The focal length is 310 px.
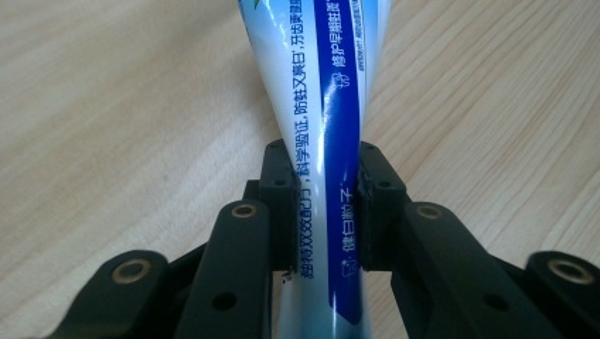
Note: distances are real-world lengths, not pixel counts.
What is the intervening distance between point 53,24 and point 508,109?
0.219 metres

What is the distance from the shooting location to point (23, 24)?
13.4 centimetres

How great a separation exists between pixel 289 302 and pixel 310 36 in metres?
0.078

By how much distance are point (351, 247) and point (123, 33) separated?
13.7 centimetres

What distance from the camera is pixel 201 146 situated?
0.133 m

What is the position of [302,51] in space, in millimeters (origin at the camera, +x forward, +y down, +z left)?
(88, -34, -1)

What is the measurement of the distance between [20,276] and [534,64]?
9.98 inches

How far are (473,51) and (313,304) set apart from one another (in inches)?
5.91

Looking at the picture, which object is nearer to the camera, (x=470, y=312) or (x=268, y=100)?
(x=470, y=312)

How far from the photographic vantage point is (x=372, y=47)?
95mm

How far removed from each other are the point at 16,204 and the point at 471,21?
0.227 metres

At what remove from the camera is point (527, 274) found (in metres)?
0.062

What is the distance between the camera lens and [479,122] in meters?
0.150

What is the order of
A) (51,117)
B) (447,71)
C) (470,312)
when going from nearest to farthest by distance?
(470,312) → (51,117) → (447,71)

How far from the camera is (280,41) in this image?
89 millimetres

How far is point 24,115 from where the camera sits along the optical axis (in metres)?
0.127

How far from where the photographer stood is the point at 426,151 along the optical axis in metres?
0.144

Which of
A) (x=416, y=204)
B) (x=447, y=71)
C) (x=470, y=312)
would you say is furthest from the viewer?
(x=447, y=71)

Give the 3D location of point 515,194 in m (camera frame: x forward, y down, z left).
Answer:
(0.145, 0.012, -0.104)

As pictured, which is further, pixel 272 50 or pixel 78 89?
pixel 78 89

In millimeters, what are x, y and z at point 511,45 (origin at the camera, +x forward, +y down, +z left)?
(161, -65, -113)

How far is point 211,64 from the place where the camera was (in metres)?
0.140

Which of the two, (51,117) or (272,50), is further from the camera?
(51,117)
